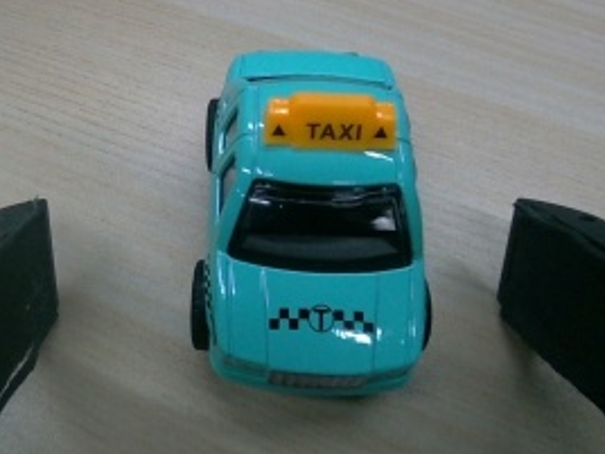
Width of the teal toy taxi please.
Options: 33 mm | 132 mm | 262 mm | 66 mm
33 mm
If you measured the teal toy taxi with a tape, what would you get along its longest side?
Options: 36 mm | 59 mm
59 mm
Tell me how far into the scene the teal toy taxi sits, measured from the camera.
Options: 42 mm | 75 mm
75 mm
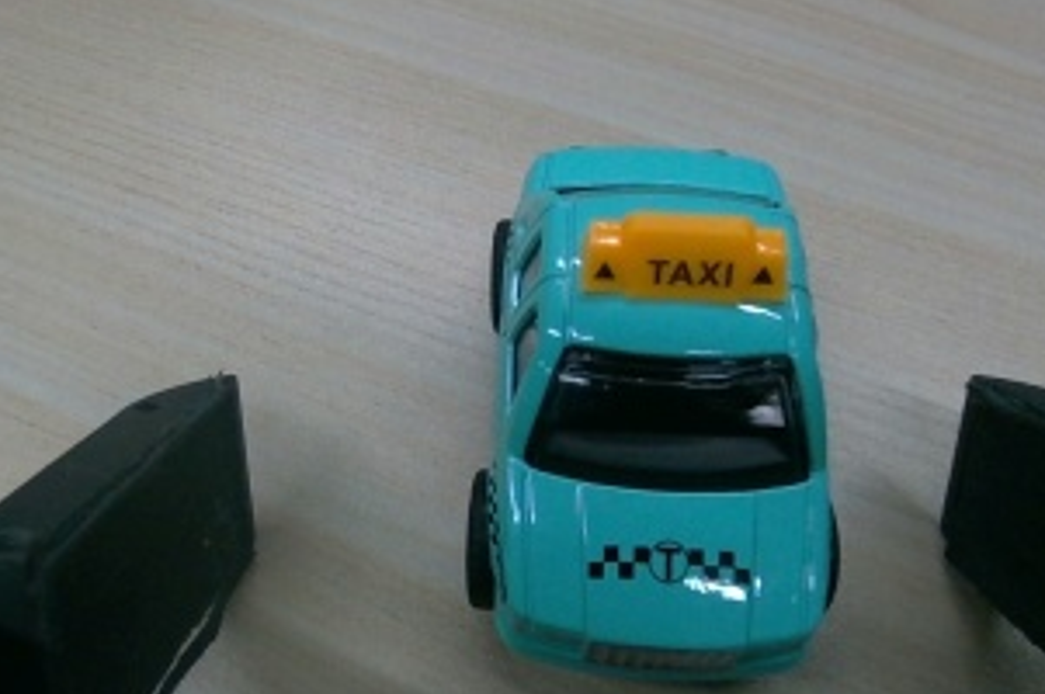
Tell me how far into the scene the teal toy taxi sits, measured from the camera.
Options: 75 mm | 48 mm
75 mm
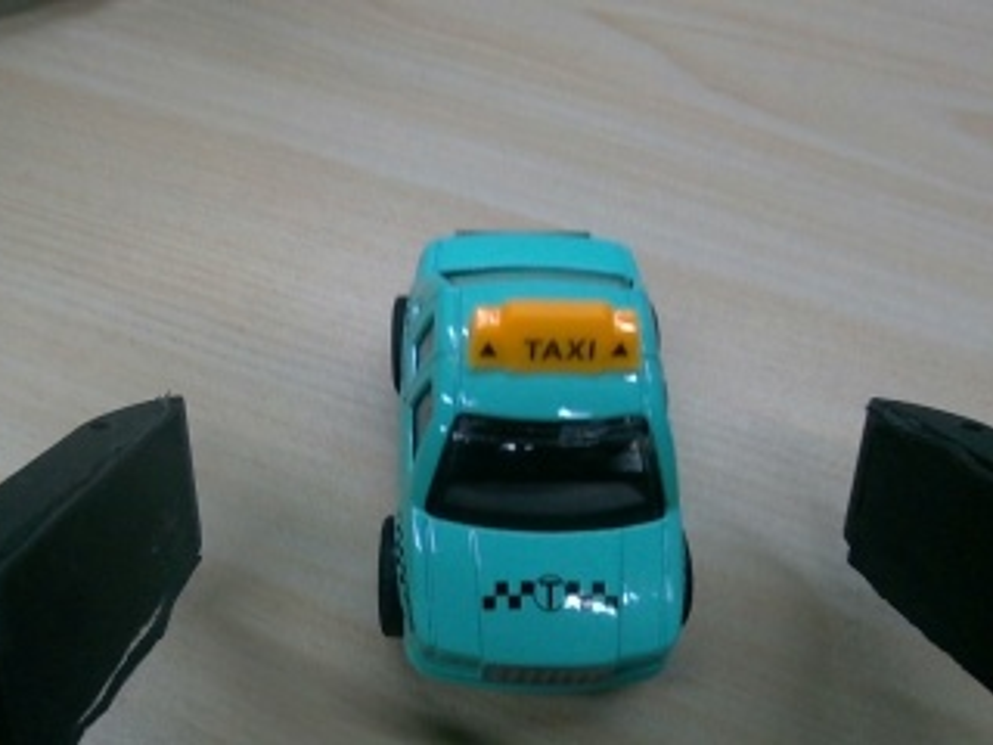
Tell me how far into the scene the teal toy taxi sits, measured from the camera.
Options: 80 mm | 122 mm
80 mm
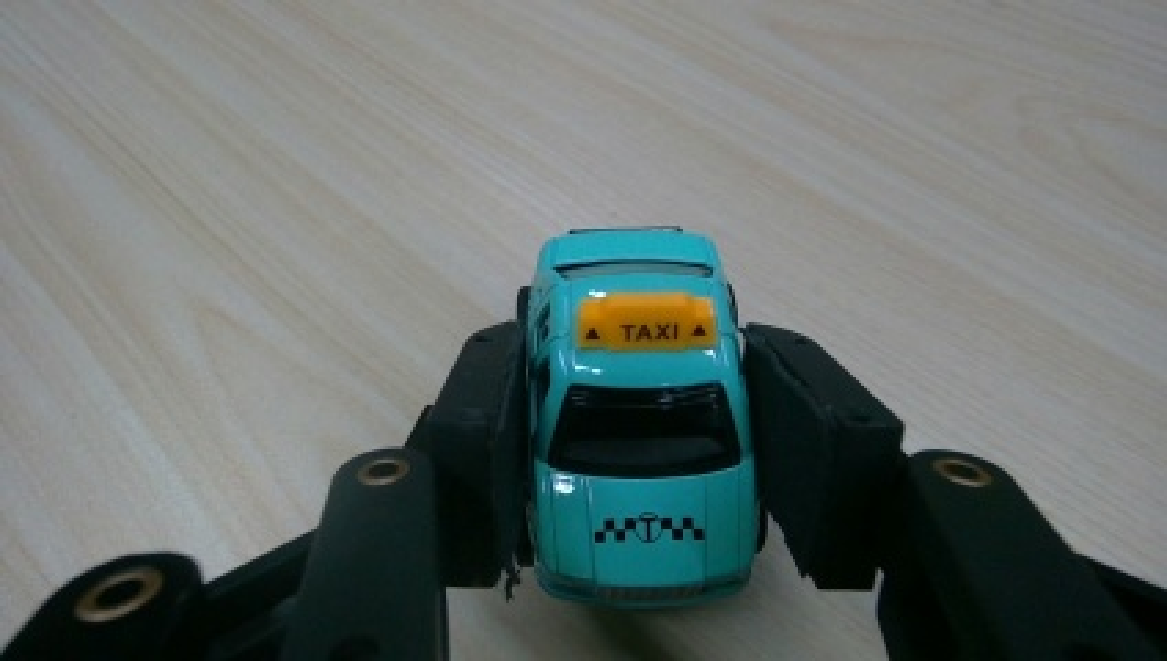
Tell me how far into the scene the teal toy taxi sits, measured from the camera.
Options: 34 mm | 74 mm
74 mm
